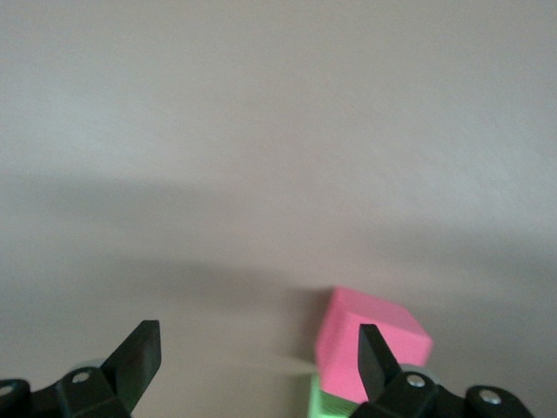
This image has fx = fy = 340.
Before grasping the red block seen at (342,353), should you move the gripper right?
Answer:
yep
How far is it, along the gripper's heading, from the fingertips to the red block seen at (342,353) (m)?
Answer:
approx. 0.057 m
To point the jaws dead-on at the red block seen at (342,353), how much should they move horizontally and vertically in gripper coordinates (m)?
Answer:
right 0.051 m; down 0.037 m
